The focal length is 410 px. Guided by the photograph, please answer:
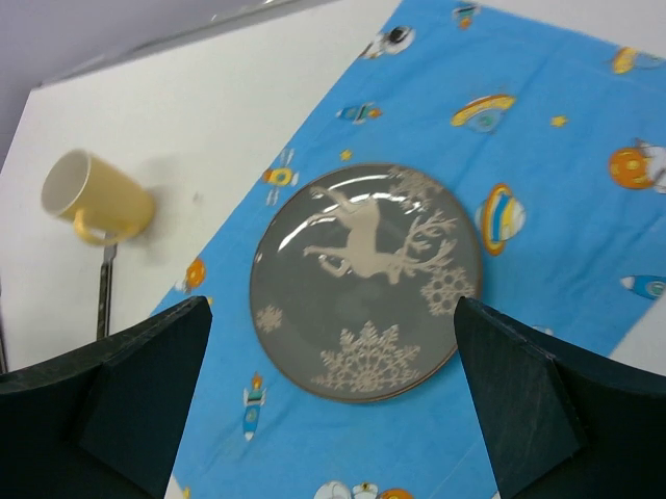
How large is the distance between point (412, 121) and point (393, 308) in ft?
0.61

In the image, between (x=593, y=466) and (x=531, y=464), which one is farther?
(x=531, y=464)

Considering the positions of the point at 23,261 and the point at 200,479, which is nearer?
the point at 200,479

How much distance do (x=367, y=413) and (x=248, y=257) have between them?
0.651 feet

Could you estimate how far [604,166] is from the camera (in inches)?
12.47

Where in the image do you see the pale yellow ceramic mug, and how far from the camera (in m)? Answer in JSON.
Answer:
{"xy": [96, 195], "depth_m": 0.438}

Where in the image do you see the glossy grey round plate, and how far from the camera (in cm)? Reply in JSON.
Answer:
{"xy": [364, 281], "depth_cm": 36.4}

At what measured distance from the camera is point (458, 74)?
397 mm

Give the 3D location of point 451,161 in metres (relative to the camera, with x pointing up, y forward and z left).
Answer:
(0.078, 0.370, -0.110)

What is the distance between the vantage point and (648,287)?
281 mm

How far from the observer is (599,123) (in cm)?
32.8

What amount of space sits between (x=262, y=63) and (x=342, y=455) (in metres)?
0.46

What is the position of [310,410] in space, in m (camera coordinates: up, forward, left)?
(-0.140, 0.353, 0.016)

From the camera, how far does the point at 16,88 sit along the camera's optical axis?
78.0 cm

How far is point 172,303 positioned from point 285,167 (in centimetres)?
19.7

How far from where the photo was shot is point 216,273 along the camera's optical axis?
444mm

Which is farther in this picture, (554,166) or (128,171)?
(128,171)

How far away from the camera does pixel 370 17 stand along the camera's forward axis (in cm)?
47.0

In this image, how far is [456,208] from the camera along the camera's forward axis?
1.114 ft
